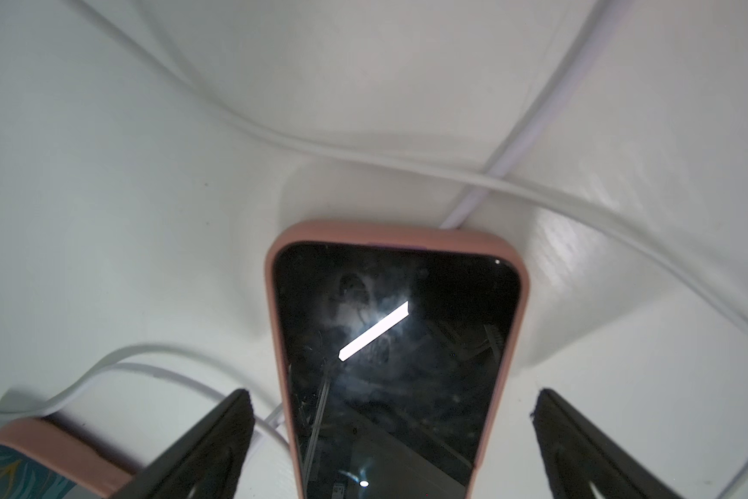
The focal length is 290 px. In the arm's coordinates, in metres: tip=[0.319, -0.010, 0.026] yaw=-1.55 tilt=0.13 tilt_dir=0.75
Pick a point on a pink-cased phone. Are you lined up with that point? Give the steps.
Pink-cased phone: at (385, 235)
Spot straight below the gripper: (395, 390)
Error right in the picture ~ -0.003 m
Error up in the picture ~ 0.054 m
Picture right, in the arm's axes = (cos(yaw), sin(yaw)) = (cos(-1.55), sin(-1.55)) = (0.021, -1.000)
Picture up, in the arm's axes = (-sin(yaw), cos(yaw)) = (1.000, 0.021)
Move = error right * picture right + error up * picture up = -0.003 * (0.021, -1.000) + 0.054 * (1.000, 0.021) = (0.054, 0.004) m
New position = tip + move = (0.319, -0.010) + (0.054, 0.004) = (0.373, -0.006) m
Distance to move = sqrt(0.054**2 + 0.004**2) = 0.054 m
Lined up (within 0.02 m)? 0.054 >= 0.02, so no
